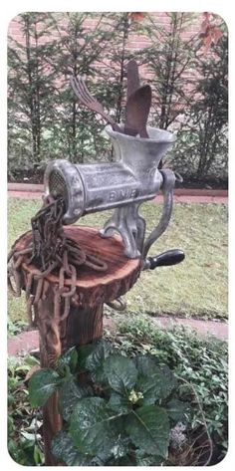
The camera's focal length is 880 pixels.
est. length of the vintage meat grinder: 0.34 m
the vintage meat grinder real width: 0.21 m
